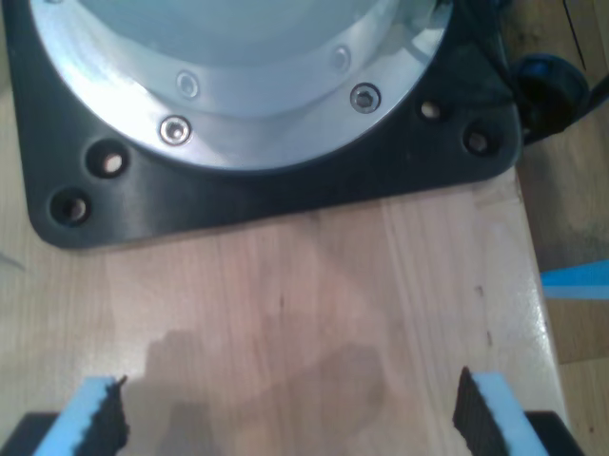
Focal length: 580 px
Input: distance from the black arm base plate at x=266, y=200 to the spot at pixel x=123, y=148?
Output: 4.3 centimetres.
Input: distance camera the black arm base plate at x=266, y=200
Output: 16.1 centimetres.
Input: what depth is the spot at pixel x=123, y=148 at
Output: 16.2 centimetres.
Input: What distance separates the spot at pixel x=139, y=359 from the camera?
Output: 17.0 centimetres.
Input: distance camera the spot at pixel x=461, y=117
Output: 17.4 centimetres.
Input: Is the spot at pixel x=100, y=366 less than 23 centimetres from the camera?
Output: Yes.
